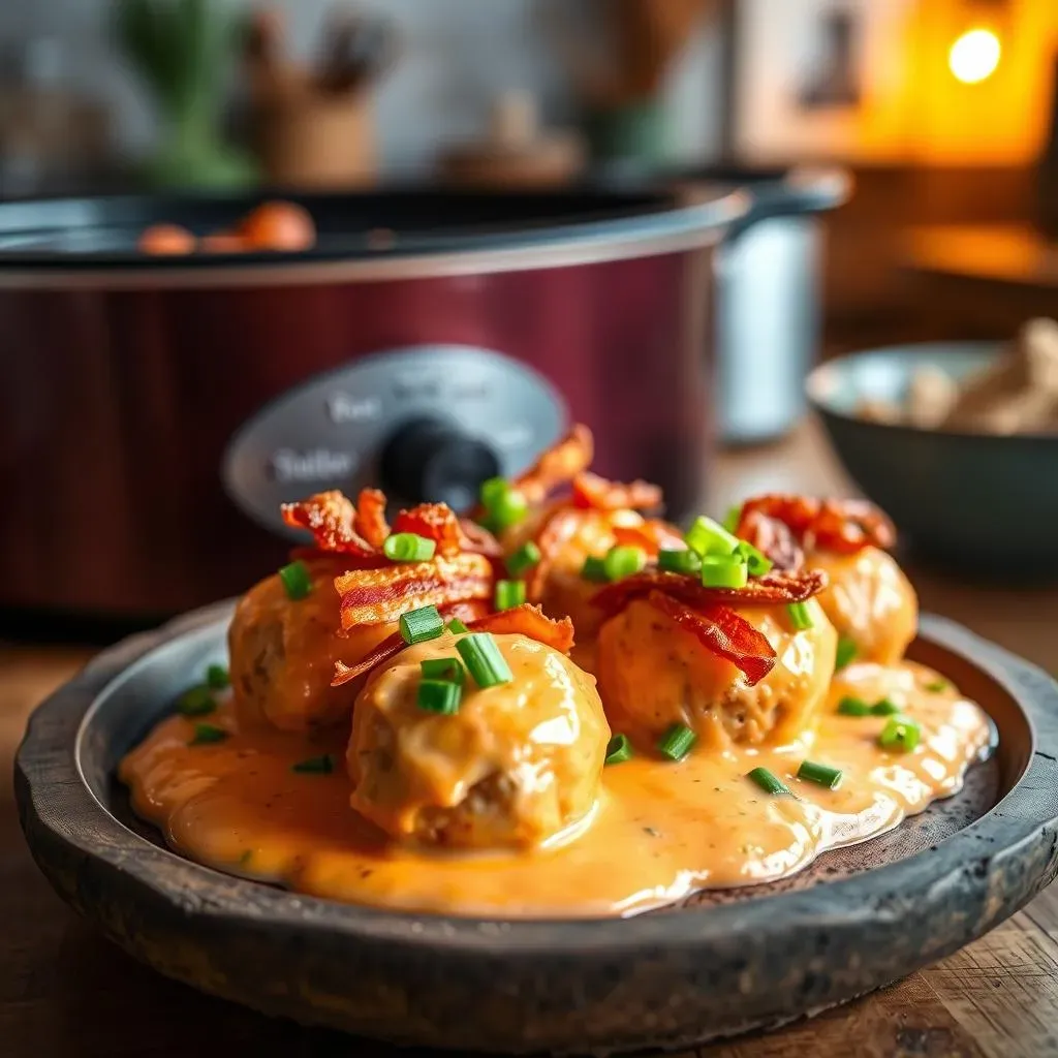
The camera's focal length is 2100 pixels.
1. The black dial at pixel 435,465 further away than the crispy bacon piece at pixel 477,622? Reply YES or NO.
YES
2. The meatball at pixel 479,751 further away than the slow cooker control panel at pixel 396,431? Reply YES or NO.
NO
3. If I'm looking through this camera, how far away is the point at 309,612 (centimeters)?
44.5 cm
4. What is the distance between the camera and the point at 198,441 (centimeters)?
58.0 cm
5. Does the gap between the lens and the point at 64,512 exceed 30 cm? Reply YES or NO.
YES
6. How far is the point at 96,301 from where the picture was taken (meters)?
0.571 m
